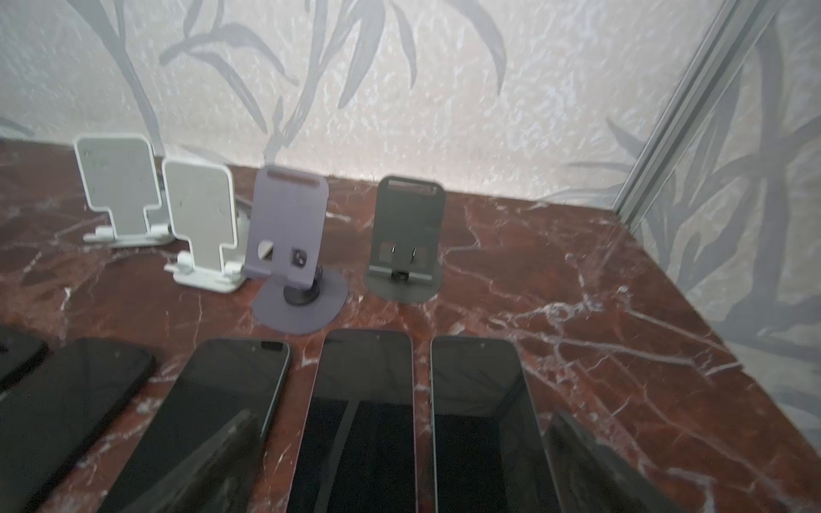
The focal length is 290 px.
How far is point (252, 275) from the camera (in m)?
0.229
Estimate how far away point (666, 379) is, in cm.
23.6
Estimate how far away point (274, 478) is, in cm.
17.2
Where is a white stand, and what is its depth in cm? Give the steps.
Location: (206, 223)
Edge pixels: (205, 162), (207, 289)
Size in the image = √((207 - 205)² + (289 - 162)²) = 127 px
Real size ≈ 10.6 cm
Depth = focal length · real size / size in the image = 290 · 10.6 / 127 = 24.2 cm
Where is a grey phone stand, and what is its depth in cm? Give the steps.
Location: (278, 216)
Edge pixels: (273, 166), (306, 333)
Size in the image = √((306 - 273)² + (333 - 166)²) = 170 px
Real size ≈ 13.0 cm
Depth = focal length · real size / size in the image = 290 · 13.0 / 170 = 22.2 cm
